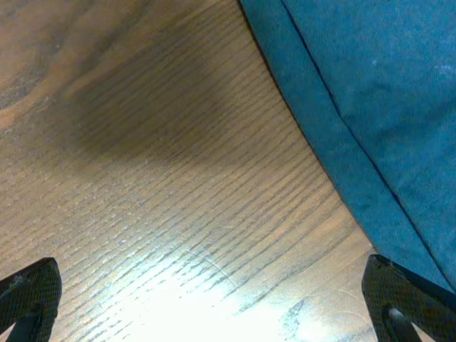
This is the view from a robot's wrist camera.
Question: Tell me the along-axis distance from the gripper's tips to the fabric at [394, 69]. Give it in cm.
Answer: 11.8

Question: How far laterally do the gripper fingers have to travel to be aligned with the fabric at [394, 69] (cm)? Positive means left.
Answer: -10.9

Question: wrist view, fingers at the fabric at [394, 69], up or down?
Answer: up

